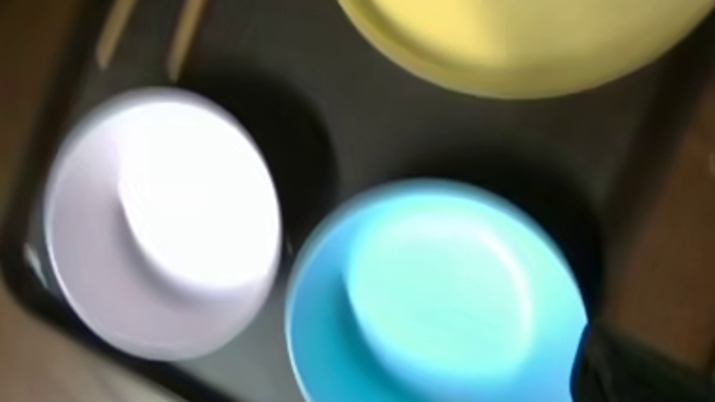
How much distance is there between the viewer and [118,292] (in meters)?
0.302

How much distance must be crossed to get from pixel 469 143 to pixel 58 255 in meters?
0.206

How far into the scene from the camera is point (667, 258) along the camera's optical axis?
0.954 feet

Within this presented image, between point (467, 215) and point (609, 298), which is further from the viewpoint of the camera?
point (609, 298)

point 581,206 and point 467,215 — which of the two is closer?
point 467,215

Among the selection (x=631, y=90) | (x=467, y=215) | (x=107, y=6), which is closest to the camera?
(x=467, y=215)

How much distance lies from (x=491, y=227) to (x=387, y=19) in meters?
0.111

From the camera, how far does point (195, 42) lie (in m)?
0.313

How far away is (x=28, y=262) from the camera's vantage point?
334mm

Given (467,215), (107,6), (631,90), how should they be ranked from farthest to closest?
(107,6), (631,90), (467,215)

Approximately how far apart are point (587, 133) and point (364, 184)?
0.103 metres

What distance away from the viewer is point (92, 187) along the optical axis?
0.969ft

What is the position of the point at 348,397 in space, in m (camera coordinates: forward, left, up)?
(0.282, 0.005, -0.088)

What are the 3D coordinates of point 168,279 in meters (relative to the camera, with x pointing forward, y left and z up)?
(0.317, 0.101, -0.042)

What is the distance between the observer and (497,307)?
0.948ft

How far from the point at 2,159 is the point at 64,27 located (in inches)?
3.50

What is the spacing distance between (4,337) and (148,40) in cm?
19.9

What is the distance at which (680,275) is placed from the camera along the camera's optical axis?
11.42 inches

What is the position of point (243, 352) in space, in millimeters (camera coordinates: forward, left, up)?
(320, 61, -80)

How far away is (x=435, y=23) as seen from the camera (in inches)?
11.57

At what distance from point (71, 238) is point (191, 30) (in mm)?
126

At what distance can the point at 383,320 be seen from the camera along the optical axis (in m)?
0.300
